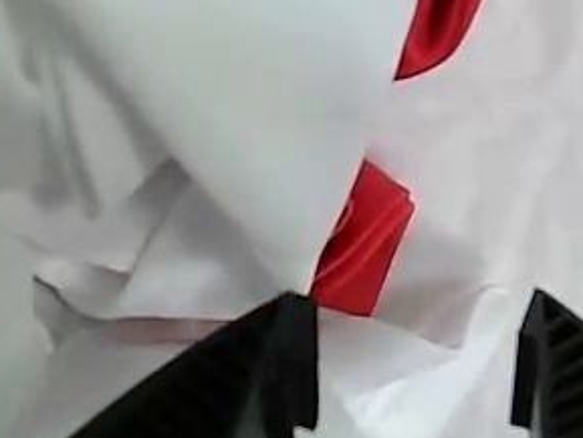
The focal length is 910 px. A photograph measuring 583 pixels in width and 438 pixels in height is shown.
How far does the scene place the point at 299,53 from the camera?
106mm

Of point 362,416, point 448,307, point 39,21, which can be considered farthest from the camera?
point 448,307

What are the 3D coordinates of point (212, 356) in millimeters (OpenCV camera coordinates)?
(-10, 17, 114)

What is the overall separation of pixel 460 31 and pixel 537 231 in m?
0.051

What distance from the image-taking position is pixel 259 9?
0.101 metres

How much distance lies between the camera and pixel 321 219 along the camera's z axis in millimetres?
122

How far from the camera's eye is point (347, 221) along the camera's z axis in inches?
5.90

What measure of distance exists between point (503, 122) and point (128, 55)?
0.086 m

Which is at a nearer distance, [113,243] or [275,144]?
[275,144]

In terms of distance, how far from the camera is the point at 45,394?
134 millimetres

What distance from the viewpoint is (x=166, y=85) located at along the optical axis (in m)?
0.098

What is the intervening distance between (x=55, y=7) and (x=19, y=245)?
0.045 m

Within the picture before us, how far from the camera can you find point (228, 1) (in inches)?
3.88

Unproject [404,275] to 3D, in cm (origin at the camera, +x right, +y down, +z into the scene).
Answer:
(2.2, 1.1, 17.5)

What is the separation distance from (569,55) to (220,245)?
0.071m

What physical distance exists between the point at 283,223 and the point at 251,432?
2.6 centimetres

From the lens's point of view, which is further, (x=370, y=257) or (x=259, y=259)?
(x=370, y=257)

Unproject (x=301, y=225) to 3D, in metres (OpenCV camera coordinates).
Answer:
(0.001, 0.001, 0.118)

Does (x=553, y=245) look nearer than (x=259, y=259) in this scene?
No

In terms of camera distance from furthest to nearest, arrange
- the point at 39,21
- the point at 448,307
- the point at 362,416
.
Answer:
the point at 448,307 → the point at 362,416 → the point at 39,21

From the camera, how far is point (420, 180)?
0.167 meters

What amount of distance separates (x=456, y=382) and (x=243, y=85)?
3.63 inches

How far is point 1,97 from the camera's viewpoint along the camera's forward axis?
0.334 feet
